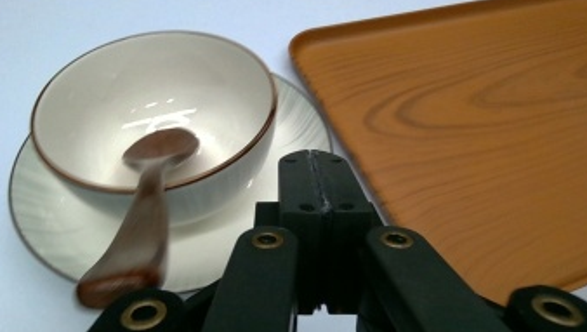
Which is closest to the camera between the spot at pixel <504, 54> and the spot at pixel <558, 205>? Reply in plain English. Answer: Going with the spot at pixel <558, 205>.
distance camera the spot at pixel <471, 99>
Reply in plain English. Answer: Around 30.2 centimeters.
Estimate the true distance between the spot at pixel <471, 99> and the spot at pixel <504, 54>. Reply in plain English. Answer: Approximately 8.2 centimeters.
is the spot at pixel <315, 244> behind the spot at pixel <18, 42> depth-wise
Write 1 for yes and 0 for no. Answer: 0
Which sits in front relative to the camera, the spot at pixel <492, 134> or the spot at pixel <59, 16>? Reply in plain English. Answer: The spot at pixel <492, 134> is closest.
